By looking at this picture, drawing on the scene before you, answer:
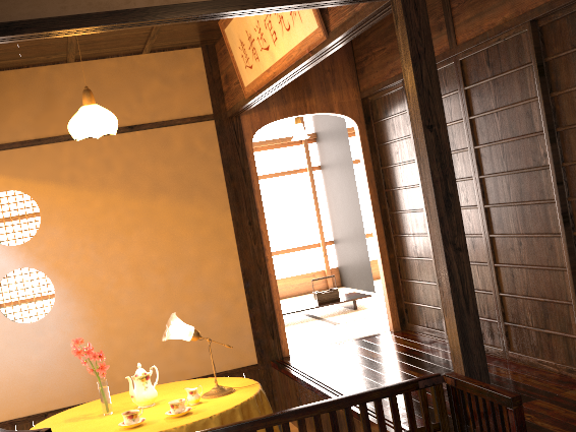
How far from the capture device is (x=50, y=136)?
22.9 ft

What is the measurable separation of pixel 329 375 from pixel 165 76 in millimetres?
2705

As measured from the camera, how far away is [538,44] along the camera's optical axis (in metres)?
4.84

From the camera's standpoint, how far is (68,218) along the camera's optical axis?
701cm

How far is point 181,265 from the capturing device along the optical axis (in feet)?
23.6

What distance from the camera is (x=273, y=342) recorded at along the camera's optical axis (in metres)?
7.36

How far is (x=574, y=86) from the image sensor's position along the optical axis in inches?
181

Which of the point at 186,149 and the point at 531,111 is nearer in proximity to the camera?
the point at 531,111

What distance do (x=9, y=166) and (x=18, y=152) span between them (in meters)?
0.12

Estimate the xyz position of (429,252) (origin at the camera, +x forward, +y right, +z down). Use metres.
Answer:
(6.90, 1.10, 0.28)

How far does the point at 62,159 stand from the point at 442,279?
4.17 meters

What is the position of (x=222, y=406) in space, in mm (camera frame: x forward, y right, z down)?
(4797, -346, 1008)

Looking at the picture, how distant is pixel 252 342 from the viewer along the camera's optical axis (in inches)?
289

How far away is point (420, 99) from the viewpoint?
3552mm

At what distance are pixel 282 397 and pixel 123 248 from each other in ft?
5.62

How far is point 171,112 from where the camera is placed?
23.7ft

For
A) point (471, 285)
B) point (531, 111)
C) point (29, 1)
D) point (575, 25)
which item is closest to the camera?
point (29, 1)

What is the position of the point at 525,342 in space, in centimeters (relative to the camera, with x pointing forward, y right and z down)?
(555, 148, 79)

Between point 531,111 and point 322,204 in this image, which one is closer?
point 531,111

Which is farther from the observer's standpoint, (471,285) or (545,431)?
(545,431)

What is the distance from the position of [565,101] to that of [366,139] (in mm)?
2982

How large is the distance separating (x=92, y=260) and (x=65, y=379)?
93cm

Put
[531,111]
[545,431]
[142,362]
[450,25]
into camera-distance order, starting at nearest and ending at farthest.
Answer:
[545,431]
[531,111]
[450,25]
[142,362]
